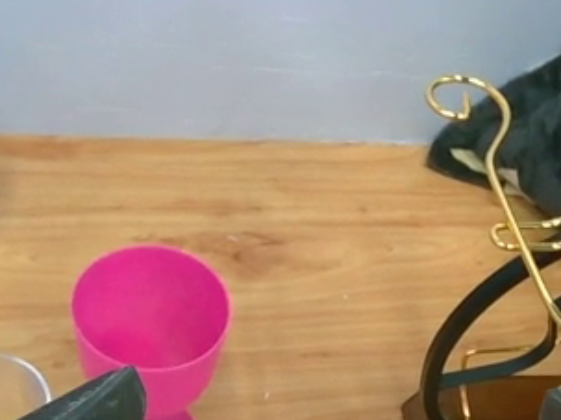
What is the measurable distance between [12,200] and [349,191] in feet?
1.01

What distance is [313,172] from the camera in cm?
73.8

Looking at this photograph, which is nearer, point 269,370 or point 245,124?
point 269,370

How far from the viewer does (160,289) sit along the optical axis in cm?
43.9

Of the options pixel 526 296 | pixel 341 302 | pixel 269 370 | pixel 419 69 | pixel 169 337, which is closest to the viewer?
pixel 169 337

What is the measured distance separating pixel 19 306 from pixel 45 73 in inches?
8.36

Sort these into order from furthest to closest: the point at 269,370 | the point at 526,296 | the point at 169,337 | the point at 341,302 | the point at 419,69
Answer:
1. the point at 419,69
2. the point at 526,296
3. the point at 341,302
4. the point at 269,370
5. the point at 169,337

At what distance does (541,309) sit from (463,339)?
0.313 feet

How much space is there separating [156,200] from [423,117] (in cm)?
29.8

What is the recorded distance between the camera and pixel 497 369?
0.44 meters

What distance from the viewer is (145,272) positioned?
42.9 centimetres

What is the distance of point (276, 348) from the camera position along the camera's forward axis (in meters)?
0.58

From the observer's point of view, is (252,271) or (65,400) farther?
(252,271)

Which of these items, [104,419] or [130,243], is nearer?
[104,419]

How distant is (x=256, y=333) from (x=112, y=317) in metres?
0.18

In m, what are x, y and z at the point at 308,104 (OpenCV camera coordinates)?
(0.029, -0.103, 0.738)

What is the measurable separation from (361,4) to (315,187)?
174 mm

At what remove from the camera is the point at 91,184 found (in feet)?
2.21

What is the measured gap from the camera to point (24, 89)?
0.67 meters

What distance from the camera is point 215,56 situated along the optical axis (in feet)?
2.23

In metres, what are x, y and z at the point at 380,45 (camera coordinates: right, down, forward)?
(0.096, -0.154, 0.703)

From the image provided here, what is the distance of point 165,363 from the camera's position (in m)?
0.47

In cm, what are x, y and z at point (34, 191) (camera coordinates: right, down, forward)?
(-21.4, -1.4, 65.6)
